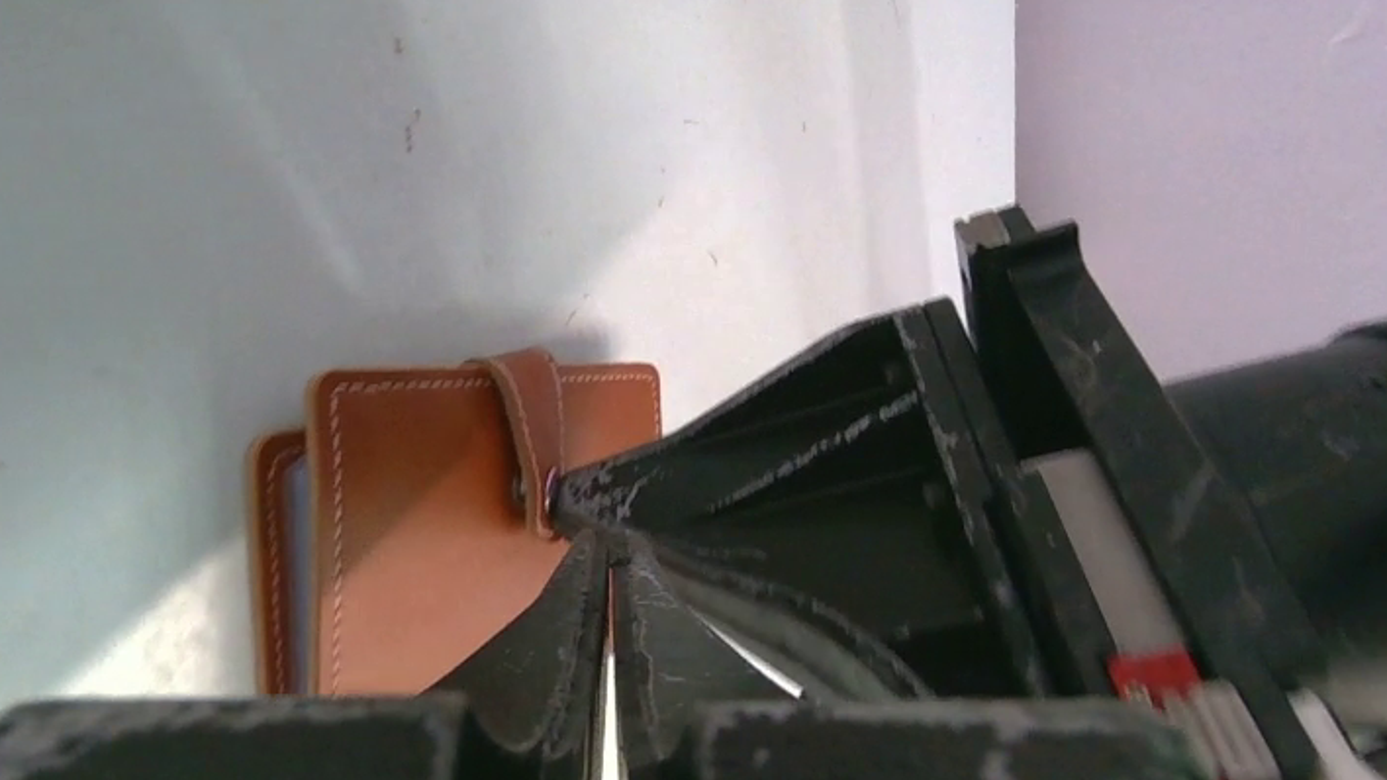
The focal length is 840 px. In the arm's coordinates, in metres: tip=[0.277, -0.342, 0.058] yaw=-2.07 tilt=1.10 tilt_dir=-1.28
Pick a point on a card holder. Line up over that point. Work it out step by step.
Card holder: pixel (408, 549)
Going straight down, the gripper lands at: (608, 546)
Offset right in the picture ≈ -0.016 m
Offset up in the picture ≈ -0.003 m
Picture right, in the arm's axes = (cos(yaw), sin(yaw)) = (cos(-2.07), sin(-2.07)) = (-0.479, -0.878)
Picture up, in the arm's axes = (-sin(yaw), cos(yaw)) = (0.878, -0.479)
Move = offset right × picture right + offset up × picture up = -0.016 × (-0.479, -0.878) + (-0.003) × (0.878, -0.479) = (0.005, 0.015) m
Target = tip + move = (0.277, -0.342) + (0.005, 0.015) = (0.282, -0.327) m
Distance to move = √(0.005² + 0.015²) = 0.016 m
Lined up to begin with (within 0.02 m)? 0.016 < 0.02, so yes
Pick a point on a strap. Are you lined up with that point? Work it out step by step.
Strap: pixel (524, 369)
Going straight down, the gripper lands at: (608, 546)
Offset right in the picture ≈ 0.013 m (measured in the arm's xy plane; from this camera angle, the point appears left of the landing spot)
Offset up in the picture ≈ 0.029 m
Picture right, in the arm's axes = (cos(yaw), sin(yaw)) = (cos(-2.07), sin(-2.07)) = (-0.479, -0.878)
Picture up, in the arm's axes = (-sin(yaw), cos(yaw)) = (0.878, -0.479)
Move = offset right × picture right + offset up × picture up = 0.013 × (-0.479, -0.878) + 0.029 × (0.878, -0.479) = (0.019, -0.025) m
Target = tip + move = (0.277, -0.342) + (0.019, -0.025) = (0.296, -0.367) m
Distance to move = √(0.019² + (-0.025)²) = 0.031 m
Lined up (within 0.02 m)? 0.031 ≥ 0.02, so no
